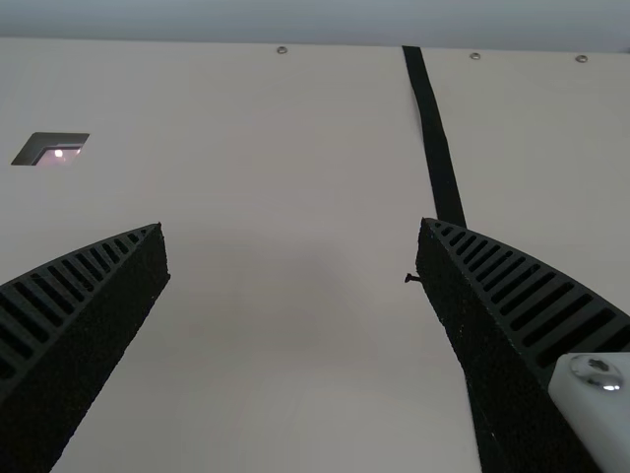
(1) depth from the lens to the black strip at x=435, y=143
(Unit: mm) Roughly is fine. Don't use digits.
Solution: Four hundred one millimetres.
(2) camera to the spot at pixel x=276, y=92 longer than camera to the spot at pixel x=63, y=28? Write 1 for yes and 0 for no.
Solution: 0
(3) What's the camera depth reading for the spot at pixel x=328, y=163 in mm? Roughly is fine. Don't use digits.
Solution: Three hundred eighty-four millimetres.
